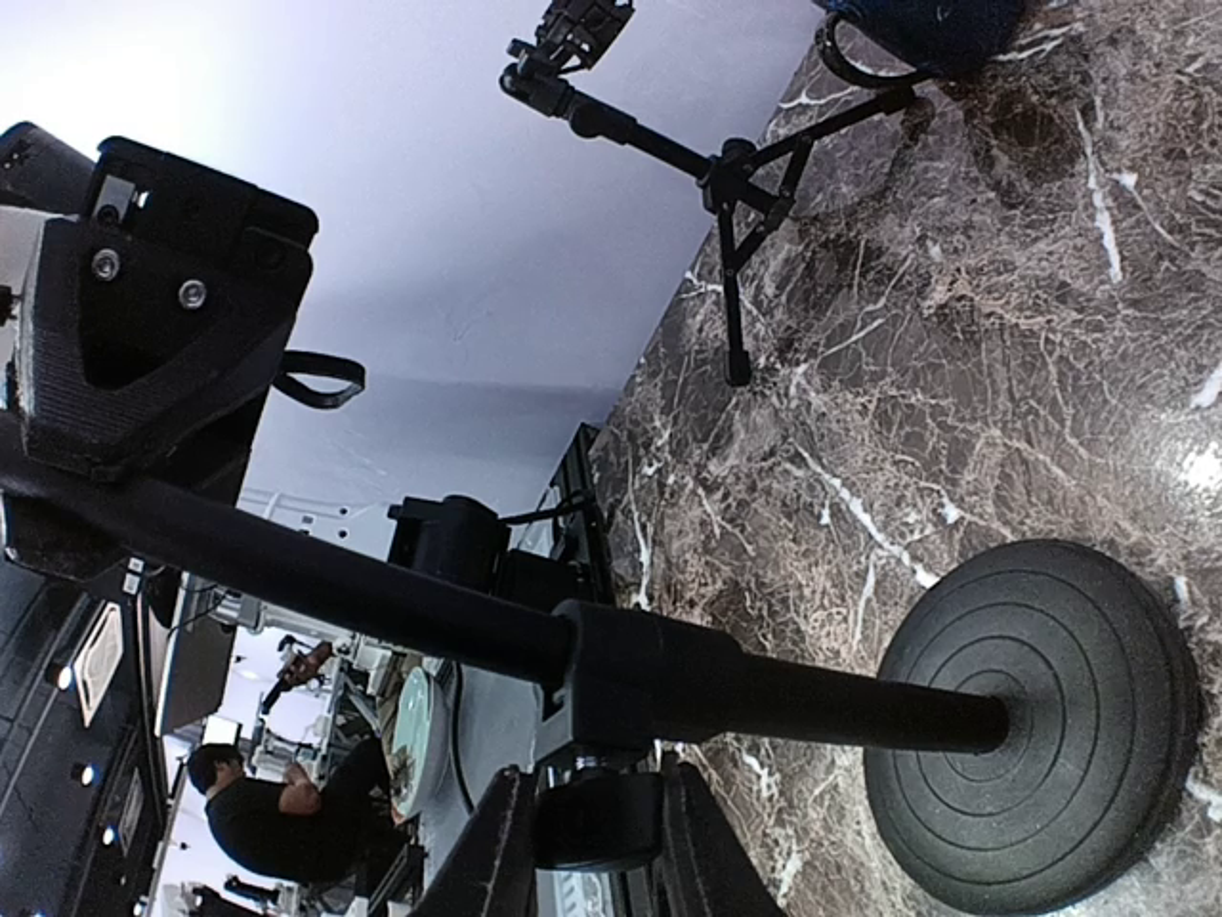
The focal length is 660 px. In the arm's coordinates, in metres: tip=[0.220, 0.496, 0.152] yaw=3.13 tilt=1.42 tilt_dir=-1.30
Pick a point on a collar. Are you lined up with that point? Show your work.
Collar: pixel (650, 679)
Going straight down, the gripper lands at: (1004, 810)
Gap right in the picture ~ 0.011 m (measured parallel to the ground, though from here the point appears left of the landing spot)
Gap up in the picture ~ 0.017 m
Picture right, in the arm's axes = (cos(yaw), sin(yaw)) = (cos(3.13), sin(3.13)) = (-1.000, 0.012)
Picture up, in the arm's axes = (-sin(yaw), cos(yaw)) = (-0.012, -1.000)
Move = gap right * picture right + gap up * picture up = 0.011 * (-1.000, 0.012) + 0.017 * (-0.012, -1.000) = (-0.011, -0.017) m
Goal = tip + move = (0.220, 0.496) + (-0.011, -0.017) = (0.209, 0.479) m
Distance to move = sqrt((-0.011)**2 + (-0.017)**2) = 0.02025 m
Lined up (within 0.02 m)? 0.02025 >= 0.02, so no
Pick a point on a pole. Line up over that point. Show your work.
Pole: pixel (344, 583)
Going straight down, the gripper lands at: (1004, 810)
Gap right in the picture ~ 0.008 m (measured parallel to the ground, though from here the point appears left of the landing spot)
Gap up in the picture ~ 0.020 m
Picture right, in the arm's axes = (cos(yaw), sin(yaw)) = (cos(3.13), sin(3.13)) = (-1.000, 0.012)
Picture up, in the arm's axes = (-sin(yaw), cos(yaw)) = (-0.012, -1.000)
Move = gap right * picture right + gap up * picture up = 0.008 * (-1.000, 0.012) + 0.020 * (-0.012, -1.000) = (-0.008, -0.020) m
Goal = tip + move = (0.220, 0.496) + (-0.008, -0.020) = (0.212, 0.476) m
Distance to move = sqrt((-0.008)**2 + (-0.020)**2) = 0.022 m
Lined up to begin with (within 0.02 m)? 0.022 >= 0.02, so no
